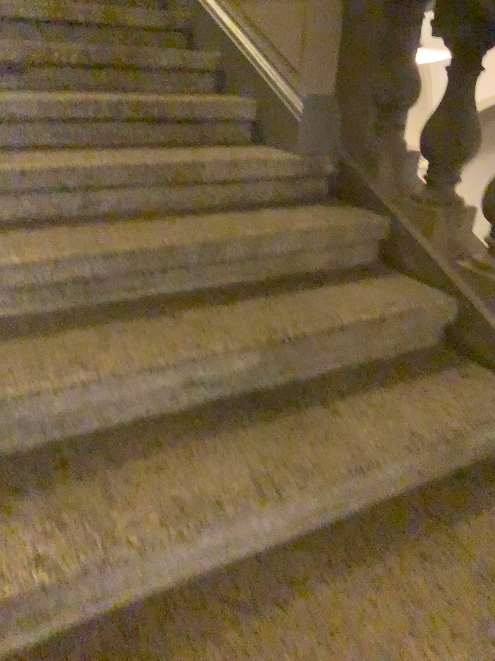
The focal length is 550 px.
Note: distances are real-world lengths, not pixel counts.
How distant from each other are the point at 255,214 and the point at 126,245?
16.3 inches

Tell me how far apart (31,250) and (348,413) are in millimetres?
859

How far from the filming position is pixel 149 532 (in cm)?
99

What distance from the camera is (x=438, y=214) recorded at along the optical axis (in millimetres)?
1726

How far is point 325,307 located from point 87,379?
650 mm

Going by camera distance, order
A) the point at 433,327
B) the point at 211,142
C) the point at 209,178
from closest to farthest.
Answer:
the point at 433,327 → the point at 209,178 → the point at 211,142

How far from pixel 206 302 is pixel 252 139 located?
38.3 inches

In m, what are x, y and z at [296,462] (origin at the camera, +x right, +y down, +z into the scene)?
(0.10, 0.28, 1.13)

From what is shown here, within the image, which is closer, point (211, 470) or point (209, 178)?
point (211, 470)

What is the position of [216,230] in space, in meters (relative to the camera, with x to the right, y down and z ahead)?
(-0.08, -0.26, 1.55)

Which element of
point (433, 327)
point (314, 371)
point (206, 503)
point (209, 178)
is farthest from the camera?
point (209, 178)

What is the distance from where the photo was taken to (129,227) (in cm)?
148

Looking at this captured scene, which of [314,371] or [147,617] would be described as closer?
[147,617]

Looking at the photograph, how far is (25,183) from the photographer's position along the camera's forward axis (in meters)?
1.55

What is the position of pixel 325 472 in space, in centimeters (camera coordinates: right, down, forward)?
(16, 31, 114)

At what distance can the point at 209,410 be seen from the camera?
1.29m

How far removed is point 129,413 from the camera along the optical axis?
4.14 ft

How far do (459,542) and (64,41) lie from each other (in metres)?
2.06

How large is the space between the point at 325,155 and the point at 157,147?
1.97ft

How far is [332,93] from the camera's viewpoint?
6.37ft

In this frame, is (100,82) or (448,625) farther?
(100,82)

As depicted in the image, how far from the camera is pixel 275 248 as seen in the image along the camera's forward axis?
5.43 feet

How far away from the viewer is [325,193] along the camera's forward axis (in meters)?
2.00
